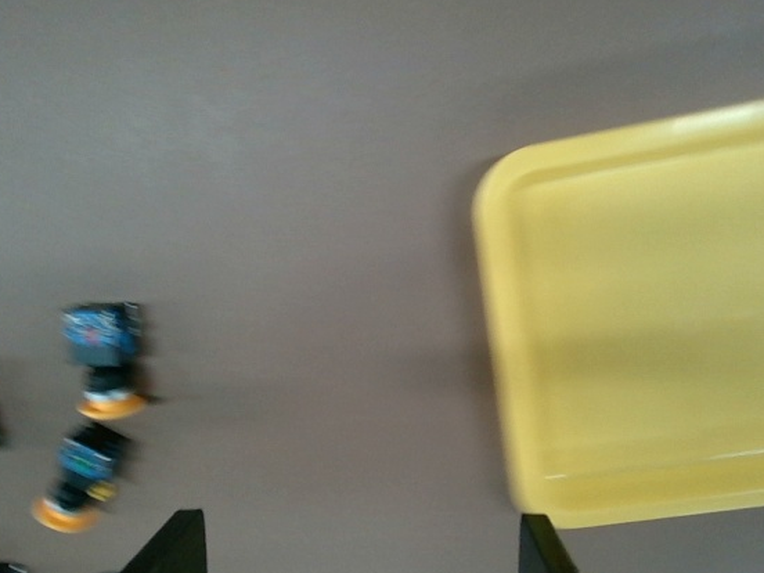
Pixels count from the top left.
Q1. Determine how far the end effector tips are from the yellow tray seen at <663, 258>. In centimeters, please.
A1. 27.7

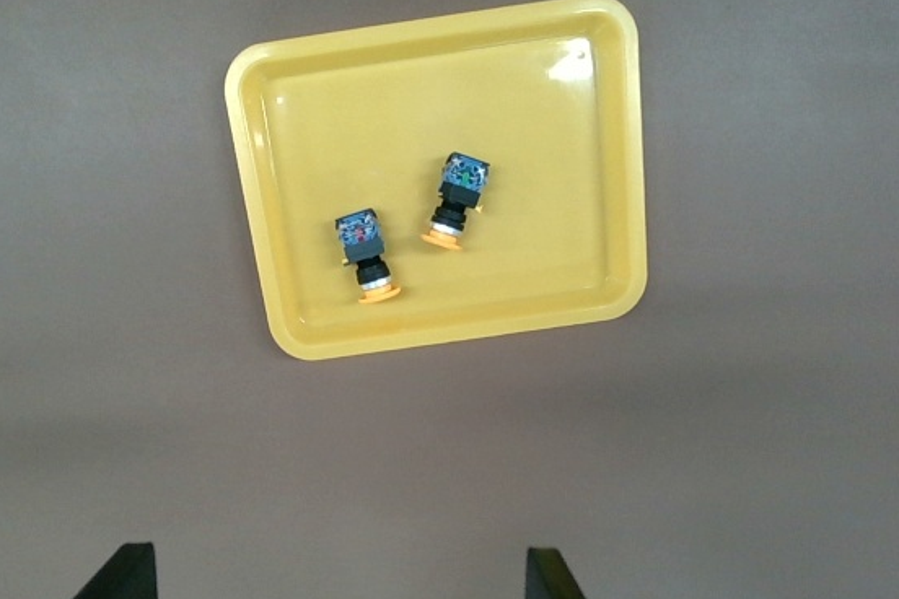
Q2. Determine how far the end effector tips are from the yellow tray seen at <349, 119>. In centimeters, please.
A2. 44.4

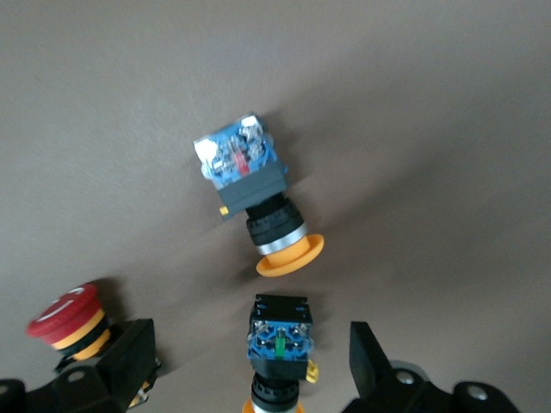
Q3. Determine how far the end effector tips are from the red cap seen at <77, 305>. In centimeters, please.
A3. 9.9

